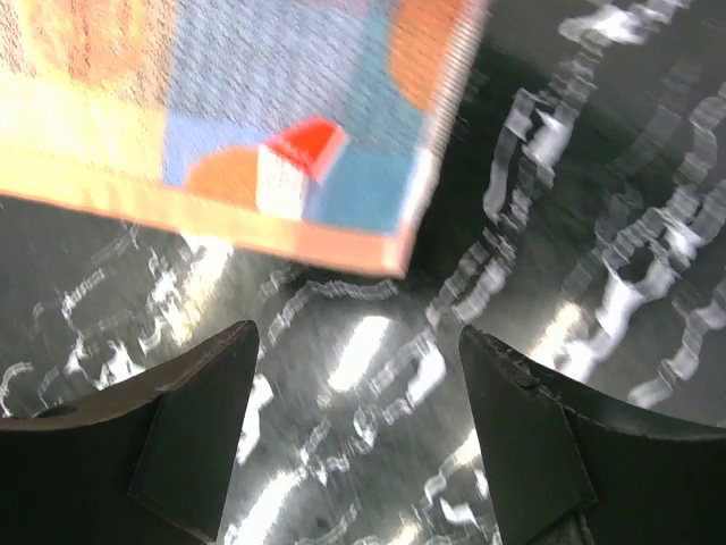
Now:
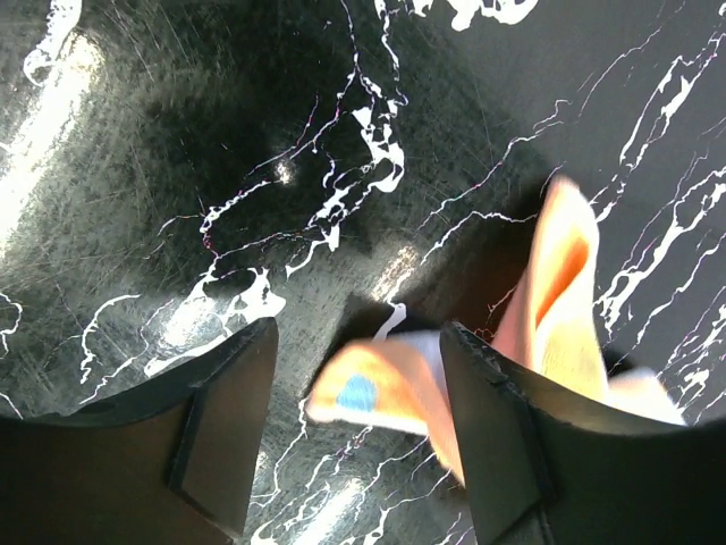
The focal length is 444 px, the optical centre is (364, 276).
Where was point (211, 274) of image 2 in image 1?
[81, 348]
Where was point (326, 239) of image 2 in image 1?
[167, 317]
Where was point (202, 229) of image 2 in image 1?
[65, 313]
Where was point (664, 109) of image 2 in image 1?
[529, 150]
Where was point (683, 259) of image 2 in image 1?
[658, 325]
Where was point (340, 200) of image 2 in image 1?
[169, 282]
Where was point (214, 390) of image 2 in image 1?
on the gripper
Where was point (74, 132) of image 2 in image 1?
out of view
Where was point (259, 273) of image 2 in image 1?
[118, 347]
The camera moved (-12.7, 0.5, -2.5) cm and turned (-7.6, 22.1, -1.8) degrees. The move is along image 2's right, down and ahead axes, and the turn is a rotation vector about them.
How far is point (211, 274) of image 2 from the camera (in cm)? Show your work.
Same point in image 1: (81, 348)
Lens distortion: small
With the camera's turn undone = (81, 348) rotated by (7.6, -22.1, 1.8) degrees = (-255, 290)
Parallax in x = -255 - 211 = -466 px
Pixels from centre = -255 - 364 = -619 px
Depth = (focal length · move right - pixels from centre · move ahead) / parallax = (444 · (-12.7) - (-619) · (-2.5)) / (-466) = (-5638.8 - 1547.5) / (-466) = -7186.3 / (-466) = 15.4 cm
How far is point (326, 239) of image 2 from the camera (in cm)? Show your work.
Same point in image 1: (167, 317)
Lens distortion: small
With the camera's turn undone = (167, 317) rotated by (7.6, -22.1, 1.8) degrees = (-96, 249)
Parallax in x = -96 - 326 = -422 px
Pixels from centre = -96 - 364 = -460 px
Depth = (focal length · move right - pixels from centre · move ahead) / parallax = (444 · (-12.7) - (-460) · (-2.5)) / (-422) = (-5638.8 - 1150) / (-422) = -6788.8 / (-422) = 16.1 cm
